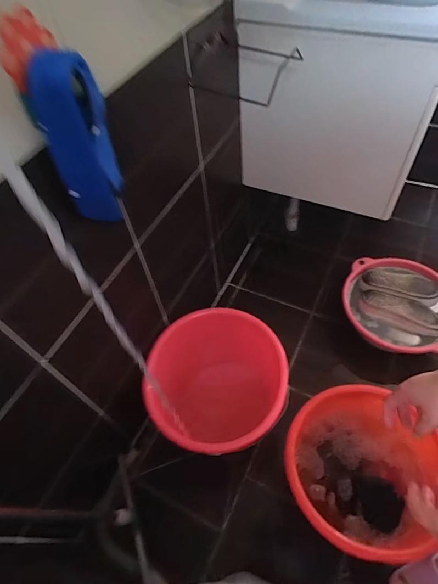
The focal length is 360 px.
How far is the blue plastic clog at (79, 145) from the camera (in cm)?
52.0
